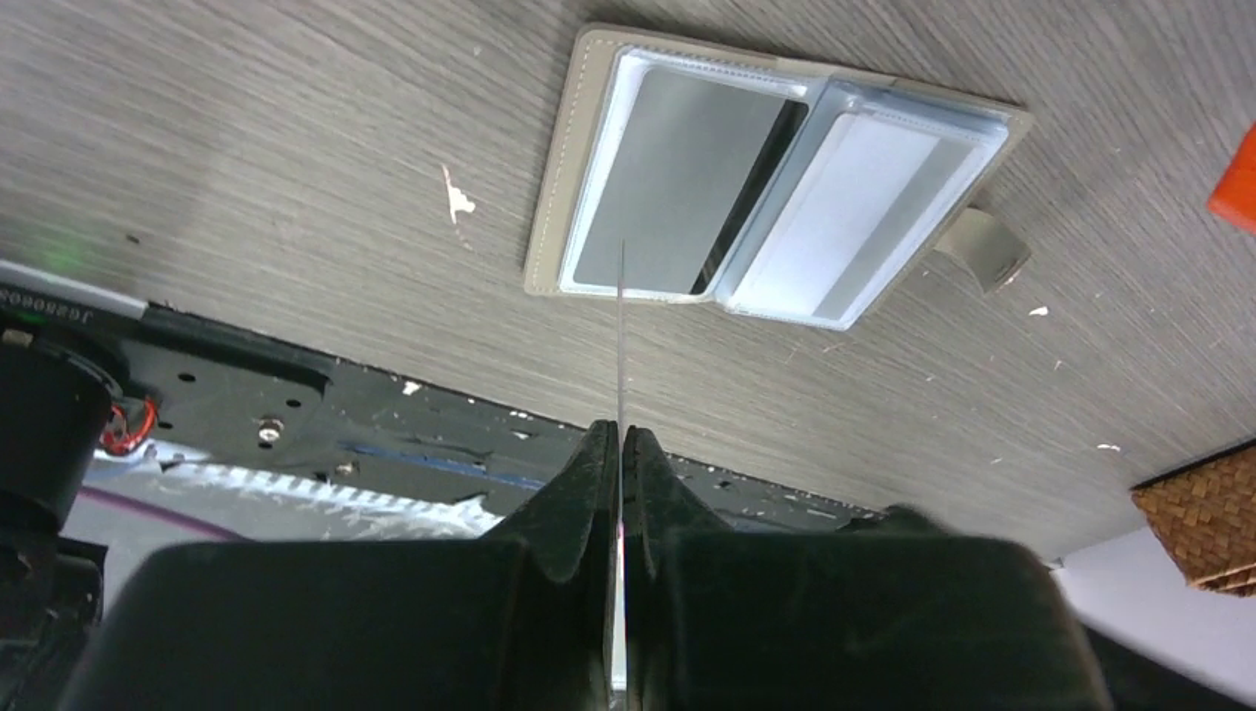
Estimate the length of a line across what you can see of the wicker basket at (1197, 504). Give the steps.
Real size ≈ 9.3 cm
Edges: (1194, 467), (1194, 585)
Apparent size = 585 − 467 = 118 px
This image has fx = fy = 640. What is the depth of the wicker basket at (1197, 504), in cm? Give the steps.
Depth = focal length × real size / apparent size = 640 × 9.3 / 118 = 50.4 cm
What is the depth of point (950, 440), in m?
0.420
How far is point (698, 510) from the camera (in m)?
0.092
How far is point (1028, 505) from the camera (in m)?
0.547
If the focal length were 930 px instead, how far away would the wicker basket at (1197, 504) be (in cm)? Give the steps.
Depth = focal length × real size / apparent size = 930 × 9.3 / 118 = 73.3 cm
